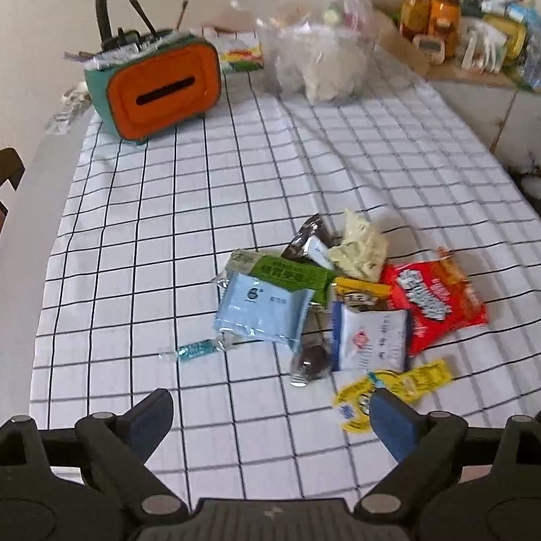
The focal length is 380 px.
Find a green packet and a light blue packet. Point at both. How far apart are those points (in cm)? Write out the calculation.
Green packet: at (291, 275), depth ≈ 37.1 cm
Light blue packet: at (254, 309), depth ≈ 34.9 cm
Gap in the image plane ≈ 4.8 cm
Depth gap = 37.1 - 34.9 = 2.2 cm
Straight-line distance = √(gap in the image plane² + depth gap²) = √(4.8² + 2.2²) = 5.3 cm
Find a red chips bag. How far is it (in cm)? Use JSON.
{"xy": [441, 298], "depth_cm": 34.3}
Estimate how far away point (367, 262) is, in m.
0.356
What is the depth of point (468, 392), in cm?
32.2
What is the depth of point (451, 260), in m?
0.349
